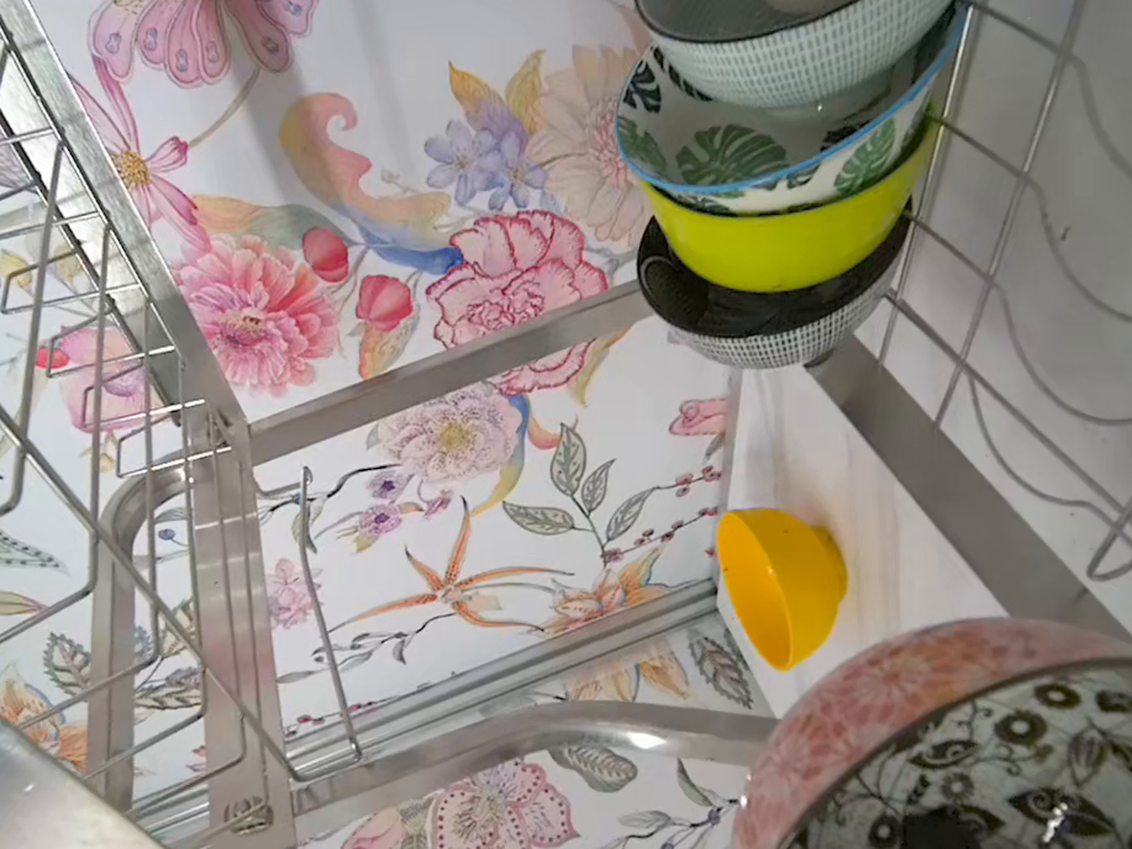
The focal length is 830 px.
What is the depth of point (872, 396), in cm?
36.8
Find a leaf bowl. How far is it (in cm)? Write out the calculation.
Location: (731, 158)
Edges: (617, 142), (926, 103)
Apparent size = √((926 − 617)² + (142 − 103)²) = 311 px
True size ≈ 10.9 cm
Depth = focal length × true size / apparent size = 830 × 10.9 / 311 = 29.1 cm
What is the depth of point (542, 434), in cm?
70.5
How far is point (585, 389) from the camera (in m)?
0.683
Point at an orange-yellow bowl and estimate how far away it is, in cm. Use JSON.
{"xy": [780, 559], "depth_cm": 54.5}
